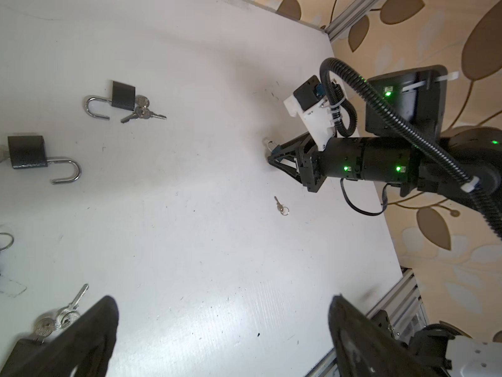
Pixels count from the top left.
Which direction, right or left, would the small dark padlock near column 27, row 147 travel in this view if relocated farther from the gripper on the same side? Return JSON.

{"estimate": "left"}

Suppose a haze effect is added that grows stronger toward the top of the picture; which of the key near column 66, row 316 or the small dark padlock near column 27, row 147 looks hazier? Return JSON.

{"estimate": "the small dark padlock"}

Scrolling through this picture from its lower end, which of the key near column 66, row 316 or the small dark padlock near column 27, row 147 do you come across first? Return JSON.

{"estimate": "the key"}

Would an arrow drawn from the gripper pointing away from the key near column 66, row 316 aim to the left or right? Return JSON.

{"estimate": "right"}

